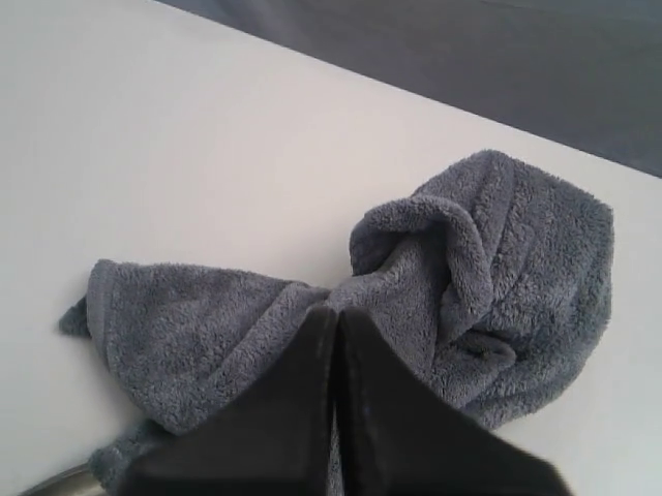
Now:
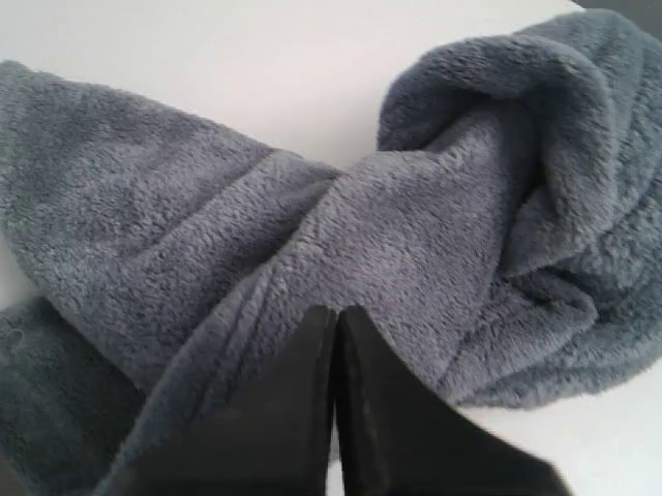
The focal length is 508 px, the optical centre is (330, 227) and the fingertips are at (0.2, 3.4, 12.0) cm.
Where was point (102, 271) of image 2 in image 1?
[187, 392]
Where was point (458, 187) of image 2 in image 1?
[398, 292]
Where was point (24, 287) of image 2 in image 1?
[133, 417]
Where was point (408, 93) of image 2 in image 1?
[361, 237]
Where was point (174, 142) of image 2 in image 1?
[218, 292]
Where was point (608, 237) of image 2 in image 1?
[502, 304]
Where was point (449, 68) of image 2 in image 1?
[380, 222]
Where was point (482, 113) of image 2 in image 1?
[409, 241]
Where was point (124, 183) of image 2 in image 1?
[191, 329]
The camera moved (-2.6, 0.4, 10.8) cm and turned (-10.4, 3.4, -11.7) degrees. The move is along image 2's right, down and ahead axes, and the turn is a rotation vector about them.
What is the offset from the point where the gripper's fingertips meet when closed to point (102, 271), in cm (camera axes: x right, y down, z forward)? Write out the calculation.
Same point in image 1: (187, 392)
Lens distortion: small
With the camera's turn undone = (187, 392) rotated by (10.4, -3.4, 11.7) degrees = (139, 263)
Shift in x = 139 - 102 = 37 px
Pixels from centre = 139 - 330 = -191 px
Depth = (focal length * move right - pixels from centre * move ahead) / shift = (508 * (-2.6) - (-191) * 10.8) / 37 = (-1320.8 - (-2062.8)) / 37 = 742 / 37 = 20.1 cm
Right of the camera = (x - centre x) * depth / focal length = (102 - 330) * 20.1 / 508 = -9.0 cm
Down from the camera = (y - centre y) * depth / focal length = (271 - 227) * 20.1 / 508 = 1.7 cm
Offset = (right, down, depth) - fingertips = (-9.0, 1.7, 20.1) - (0.2, 3.4, 12.0) = (-9.2, -1.7, 8.1) cm
Between the fingers? no
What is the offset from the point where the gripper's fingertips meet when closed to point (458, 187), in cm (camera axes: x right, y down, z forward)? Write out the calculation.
Same point in image 1: (398, 292)
Lens distortion: small
With the camera's turn undone = (398, 292) rotated by (10.4, -3.4, 11.7) degrees = (362, 209)
Shift in x = 362 - 458 = -96 px
Pixels from centre = 362 - 330 = 32 px
Depth = (focal length * move right - pixels from centre * move ahead) / shift = (508 * (-2.6) - 32 * 10.8) / (-96) = (-1320.8 - 345.6) / (-96) = -1666.4 / (-96) = 17.4 cm
Right of the camera = (x - centre x) * depth / focal length = (458 - 330) * 17.4 / 508 = 4.4 cm
Down from the camera = (y - centre y) * depth / focal length = (187 - 227) * 17.4 / 508 = -1.4 cm
Offset = (right, down, depth) - fingertips = (4.4, -1.4, 17.4) - (0.2, 3.4, 12.0) = (4.2, -4.8, 5.4) cm
Between the fingers? no
